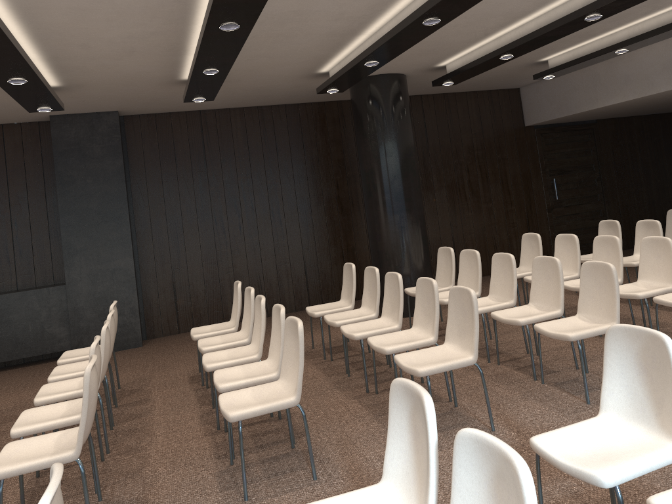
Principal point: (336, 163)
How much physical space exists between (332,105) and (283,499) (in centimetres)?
655

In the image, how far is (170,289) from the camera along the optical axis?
320 inches

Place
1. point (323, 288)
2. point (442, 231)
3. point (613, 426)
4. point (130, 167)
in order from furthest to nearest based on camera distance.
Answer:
point (442, 231), point (323, 288), point (130, 167), point (613, 426)

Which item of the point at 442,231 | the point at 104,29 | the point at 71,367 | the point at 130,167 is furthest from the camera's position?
the point at 442,231

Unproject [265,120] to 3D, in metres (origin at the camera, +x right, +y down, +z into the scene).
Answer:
(-1.08, -0.65, 8.77)

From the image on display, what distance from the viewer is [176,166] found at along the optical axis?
8305 millimetres

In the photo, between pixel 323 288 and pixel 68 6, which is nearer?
pixel 68 6

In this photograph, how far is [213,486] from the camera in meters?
3.47

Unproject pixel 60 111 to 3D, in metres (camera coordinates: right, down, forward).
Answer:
(-3.53, -0.66, 7.36)

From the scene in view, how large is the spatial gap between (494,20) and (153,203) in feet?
17.2

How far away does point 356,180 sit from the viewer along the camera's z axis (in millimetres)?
9132

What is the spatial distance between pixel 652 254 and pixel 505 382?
6.71 feet

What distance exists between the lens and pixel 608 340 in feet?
8.83

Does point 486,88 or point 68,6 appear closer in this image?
point 68,6

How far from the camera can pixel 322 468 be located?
11.6 ft

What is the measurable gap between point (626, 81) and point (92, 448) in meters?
7.70

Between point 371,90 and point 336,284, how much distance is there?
10.4ft

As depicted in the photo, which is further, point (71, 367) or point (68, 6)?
point (71, 367)

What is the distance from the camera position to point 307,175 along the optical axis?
29.2 feet

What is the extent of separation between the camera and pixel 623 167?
10799mm

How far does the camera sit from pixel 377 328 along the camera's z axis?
5022mm

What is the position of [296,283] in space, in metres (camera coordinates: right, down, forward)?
(-0.60, 1.82, 8.68)

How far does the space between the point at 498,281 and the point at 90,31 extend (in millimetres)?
4300
